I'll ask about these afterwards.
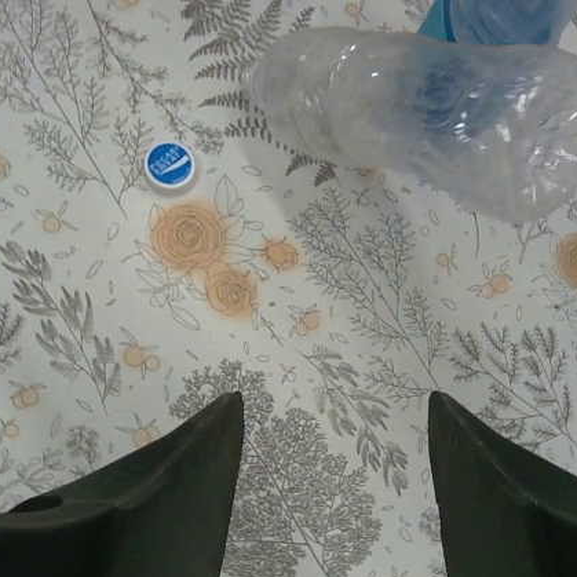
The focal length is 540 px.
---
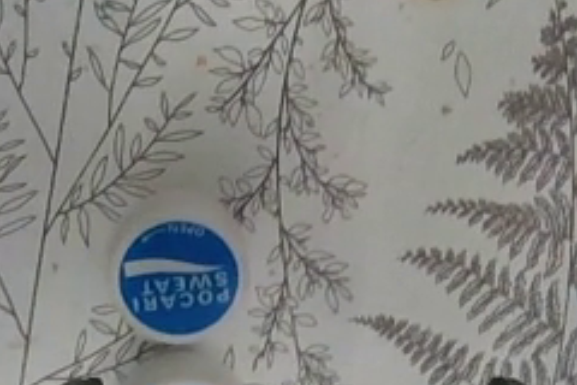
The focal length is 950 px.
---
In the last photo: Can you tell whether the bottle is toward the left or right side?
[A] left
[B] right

A

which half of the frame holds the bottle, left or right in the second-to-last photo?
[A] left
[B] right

B

